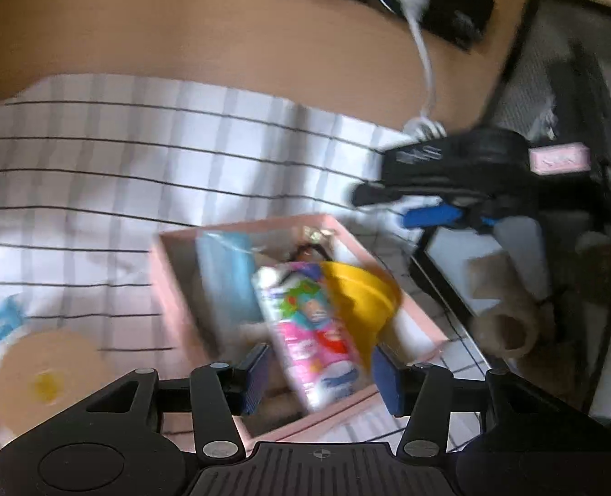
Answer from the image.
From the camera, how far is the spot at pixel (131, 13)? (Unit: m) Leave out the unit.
0.217
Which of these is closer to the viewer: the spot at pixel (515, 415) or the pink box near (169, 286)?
spot at pixel (515, 415)
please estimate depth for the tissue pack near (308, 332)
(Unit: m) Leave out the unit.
0.233
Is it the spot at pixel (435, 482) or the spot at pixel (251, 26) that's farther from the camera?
spot at pixel (251, 26)
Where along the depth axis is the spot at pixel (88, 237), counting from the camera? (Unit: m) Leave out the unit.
0.269
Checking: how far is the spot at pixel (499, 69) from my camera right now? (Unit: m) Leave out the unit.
0.338
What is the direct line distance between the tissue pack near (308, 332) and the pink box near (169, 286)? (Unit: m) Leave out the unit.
0.109
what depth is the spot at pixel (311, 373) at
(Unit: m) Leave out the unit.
0.214
